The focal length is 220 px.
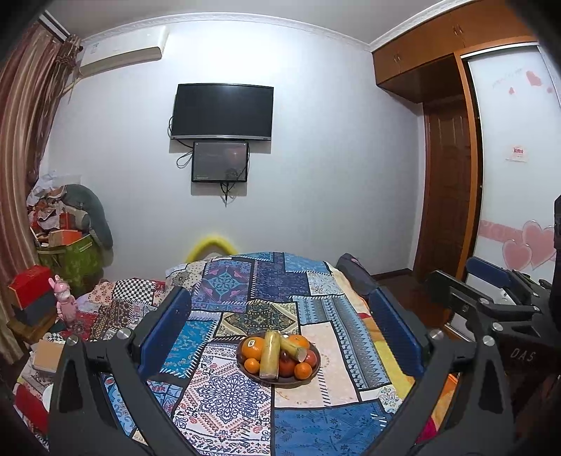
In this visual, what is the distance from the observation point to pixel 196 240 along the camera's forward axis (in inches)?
60.72

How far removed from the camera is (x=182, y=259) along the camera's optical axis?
153.7 cm

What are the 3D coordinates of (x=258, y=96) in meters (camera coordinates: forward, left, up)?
(1.381, 0.165, 0.960)

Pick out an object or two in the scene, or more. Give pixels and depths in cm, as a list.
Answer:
- dark brown round bowl (279,381): 35.4 cm

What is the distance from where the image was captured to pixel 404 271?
2.217 meters

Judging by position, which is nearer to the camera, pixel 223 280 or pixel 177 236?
pixel 223 280

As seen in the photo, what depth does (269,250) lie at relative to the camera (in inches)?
67.72

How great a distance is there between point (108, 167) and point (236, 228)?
1171 mm

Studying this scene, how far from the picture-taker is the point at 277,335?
0.409 m

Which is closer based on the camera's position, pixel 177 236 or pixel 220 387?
pixel 220 387

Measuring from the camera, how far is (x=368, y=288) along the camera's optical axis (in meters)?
1.634

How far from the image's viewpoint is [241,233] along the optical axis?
1.630m

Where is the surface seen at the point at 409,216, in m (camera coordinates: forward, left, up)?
(2.093, -1.420, 0.109)

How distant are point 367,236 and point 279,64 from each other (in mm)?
1766

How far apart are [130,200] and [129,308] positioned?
0.930 metres

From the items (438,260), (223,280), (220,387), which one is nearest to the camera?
(220,387)

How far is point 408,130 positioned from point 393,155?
42.4 centimetres

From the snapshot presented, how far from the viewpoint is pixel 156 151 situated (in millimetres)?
1327
